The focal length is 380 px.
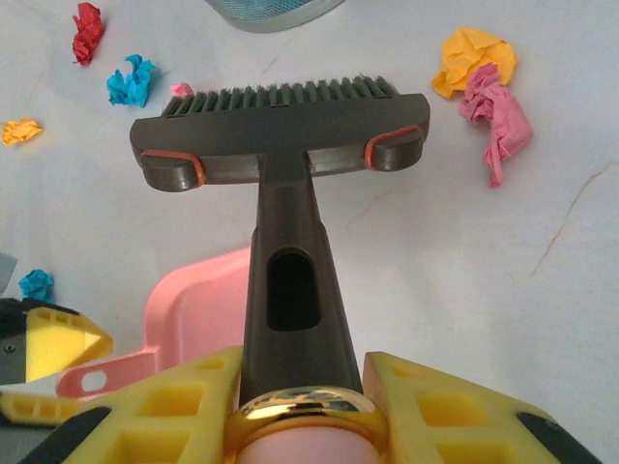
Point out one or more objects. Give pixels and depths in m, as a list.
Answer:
- brush [281, 135]: 0.156 m

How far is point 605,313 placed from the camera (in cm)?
18.8

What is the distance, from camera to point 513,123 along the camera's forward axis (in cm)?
20.1

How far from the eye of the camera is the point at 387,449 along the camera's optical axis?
0.061m

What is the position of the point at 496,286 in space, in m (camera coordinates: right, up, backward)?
(0.106, -0.031, -0.212)

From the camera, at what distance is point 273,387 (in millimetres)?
71

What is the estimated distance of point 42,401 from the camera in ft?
0.706

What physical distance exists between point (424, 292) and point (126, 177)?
12.25 inches

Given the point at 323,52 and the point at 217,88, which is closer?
the point at 323,52

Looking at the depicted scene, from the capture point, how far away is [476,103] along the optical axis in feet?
0.738

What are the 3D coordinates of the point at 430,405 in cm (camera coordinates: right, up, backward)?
(2.2, -3.1, -6.7)

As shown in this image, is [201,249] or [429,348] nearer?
[429,348]

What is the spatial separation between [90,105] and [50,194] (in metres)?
0.114

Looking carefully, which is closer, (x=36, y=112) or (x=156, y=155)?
(x=156, y=155)

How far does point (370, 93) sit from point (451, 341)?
144mm

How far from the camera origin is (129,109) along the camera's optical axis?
410 mm

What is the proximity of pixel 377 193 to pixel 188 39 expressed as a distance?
0.920 ft

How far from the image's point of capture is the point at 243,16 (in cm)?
33.4
